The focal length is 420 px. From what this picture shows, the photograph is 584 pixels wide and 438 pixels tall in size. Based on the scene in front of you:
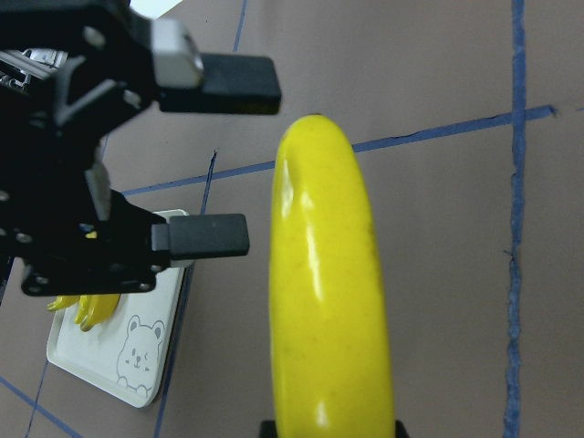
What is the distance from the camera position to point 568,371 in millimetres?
265

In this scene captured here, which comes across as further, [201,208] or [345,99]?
[201,208]

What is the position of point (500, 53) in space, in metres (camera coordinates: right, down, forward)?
(0.174, -0.138, 0.354)

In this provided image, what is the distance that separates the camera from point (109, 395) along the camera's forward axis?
611mm

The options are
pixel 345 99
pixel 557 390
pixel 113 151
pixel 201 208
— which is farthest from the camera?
pixel 113 151

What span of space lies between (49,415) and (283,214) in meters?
0.79

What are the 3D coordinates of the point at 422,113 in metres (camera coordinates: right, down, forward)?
(0.119, -0.096, 0.390)

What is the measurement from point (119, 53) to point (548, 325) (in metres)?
0.29

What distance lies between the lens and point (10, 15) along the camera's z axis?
4.80 inches

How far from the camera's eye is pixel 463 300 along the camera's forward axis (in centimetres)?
32.0

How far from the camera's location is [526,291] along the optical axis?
293mm

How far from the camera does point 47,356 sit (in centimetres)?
76.4

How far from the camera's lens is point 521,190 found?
0.31 meters

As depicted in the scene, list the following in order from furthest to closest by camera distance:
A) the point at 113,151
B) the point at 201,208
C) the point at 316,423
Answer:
1. the point at 113,151
2. the point at 201,208
3. the point at 316,423

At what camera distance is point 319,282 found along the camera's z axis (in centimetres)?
12.4

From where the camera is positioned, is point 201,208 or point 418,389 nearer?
point 418,389

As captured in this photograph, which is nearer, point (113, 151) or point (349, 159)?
point (349, 159)

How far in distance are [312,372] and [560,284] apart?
0.24 metres

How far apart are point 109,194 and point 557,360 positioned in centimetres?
28.5

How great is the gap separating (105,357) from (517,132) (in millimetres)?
628

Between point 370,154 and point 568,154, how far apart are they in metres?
0.17

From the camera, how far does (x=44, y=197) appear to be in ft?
0.57

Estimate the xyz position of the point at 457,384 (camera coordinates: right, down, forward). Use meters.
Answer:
(0.120, 0.121, 0.306)
